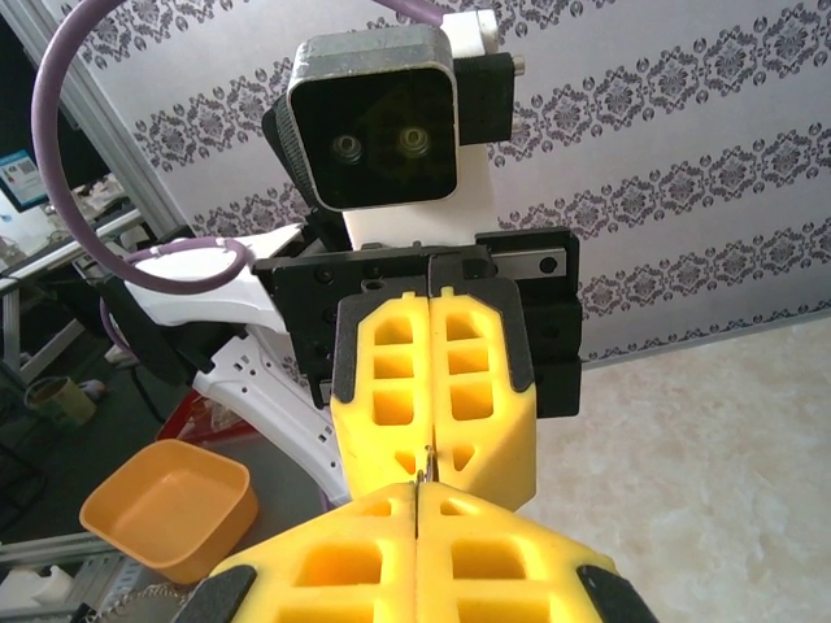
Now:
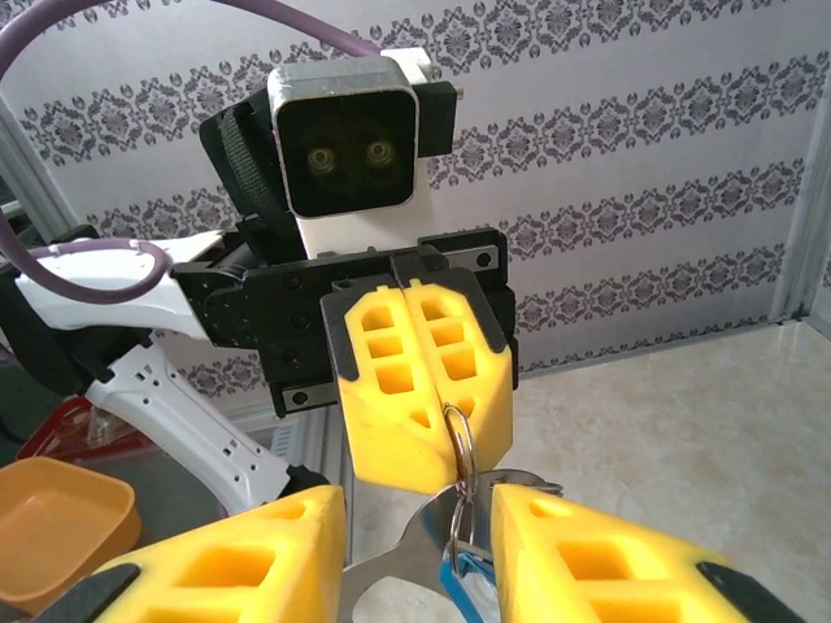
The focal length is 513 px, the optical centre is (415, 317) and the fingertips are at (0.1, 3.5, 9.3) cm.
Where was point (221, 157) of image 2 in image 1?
[280, 148]
